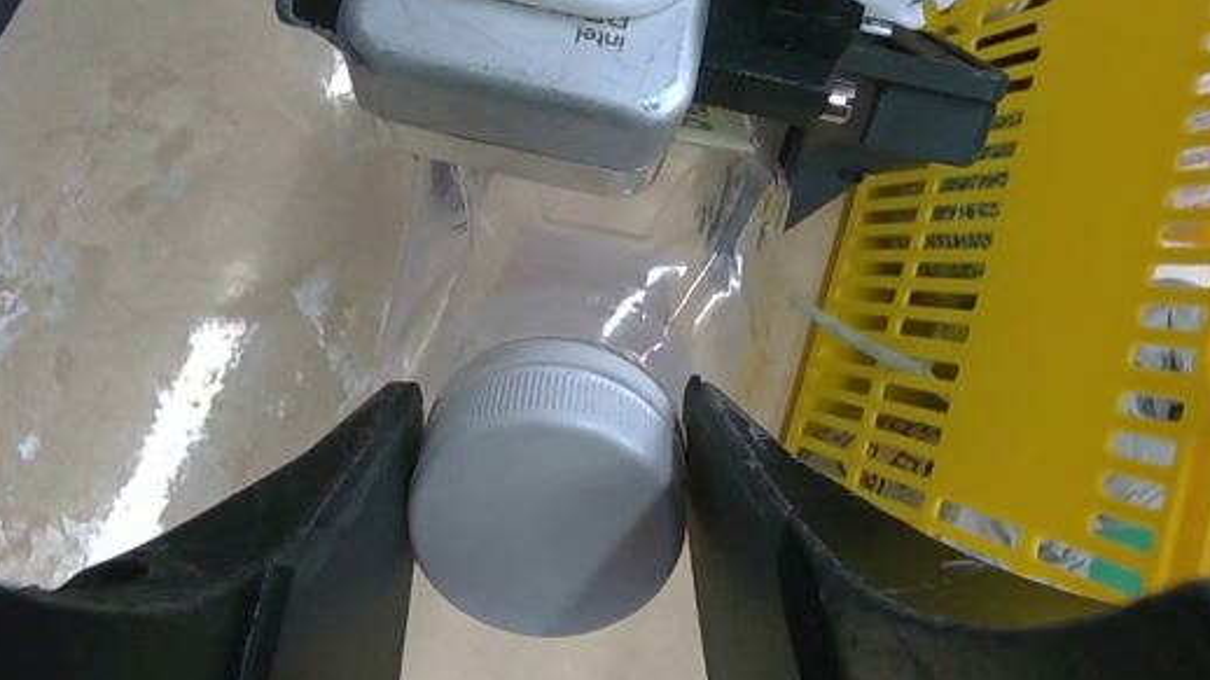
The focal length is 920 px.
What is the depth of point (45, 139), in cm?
32.9
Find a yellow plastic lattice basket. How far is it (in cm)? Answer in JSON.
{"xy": [1089, 283], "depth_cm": 36.6}
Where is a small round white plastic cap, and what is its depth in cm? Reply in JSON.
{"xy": [545, 512], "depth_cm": 12.8}
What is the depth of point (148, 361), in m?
0.35
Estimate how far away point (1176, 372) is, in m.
0.32
